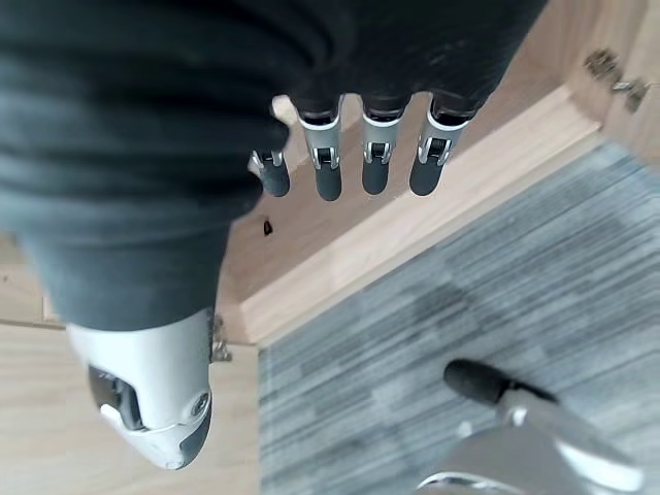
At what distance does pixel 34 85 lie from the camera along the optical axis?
1.51 inches

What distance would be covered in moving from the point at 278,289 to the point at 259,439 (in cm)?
33.4

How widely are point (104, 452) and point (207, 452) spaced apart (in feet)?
0.631

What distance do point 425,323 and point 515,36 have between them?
2.111 feet

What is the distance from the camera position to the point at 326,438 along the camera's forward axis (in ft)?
2.270

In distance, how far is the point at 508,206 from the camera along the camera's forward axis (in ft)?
2.138

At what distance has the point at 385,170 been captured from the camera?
185mm

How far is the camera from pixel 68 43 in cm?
3.7

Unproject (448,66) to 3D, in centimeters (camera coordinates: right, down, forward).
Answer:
(3.0, -4.5, 7.5)

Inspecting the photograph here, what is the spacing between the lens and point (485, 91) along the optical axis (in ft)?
0.287

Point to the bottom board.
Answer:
[411, 226]

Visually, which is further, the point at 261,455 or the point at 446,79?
the point at 261,455

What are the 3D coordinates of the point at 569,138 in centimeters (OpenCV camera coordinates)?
(44.1, -21.6, 57.2)

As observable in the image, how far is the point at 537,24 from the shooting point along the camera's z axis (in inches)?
20.15

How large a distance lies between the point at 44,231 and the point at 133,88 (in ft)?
0.079

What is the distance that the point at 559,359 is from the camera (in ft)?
1.782

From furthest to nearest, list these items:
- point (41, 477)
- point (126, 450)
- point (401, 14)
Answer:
point (126, 450) → point (41, 477) → point (401, 14)

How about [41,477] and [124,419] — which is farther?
[41,477]
